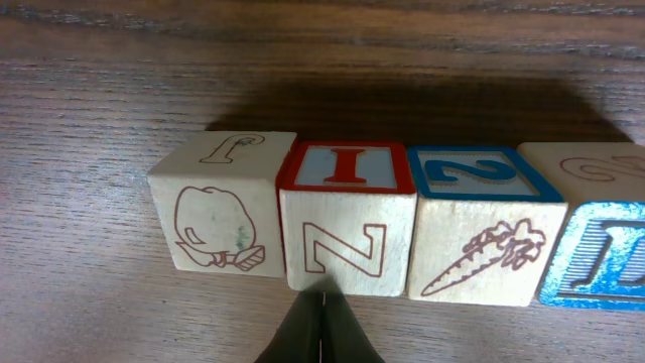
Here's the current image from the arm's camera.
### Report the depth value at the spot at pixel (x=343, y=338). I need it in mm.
Approx. 63 mm

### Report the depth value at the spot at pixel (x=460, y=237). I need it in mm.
Approx. 68 mm

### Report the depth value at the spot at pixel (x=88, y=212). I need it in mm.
Approx. 121 mm

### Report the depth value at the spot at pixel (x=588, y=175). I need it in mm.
Approx. 69 mm

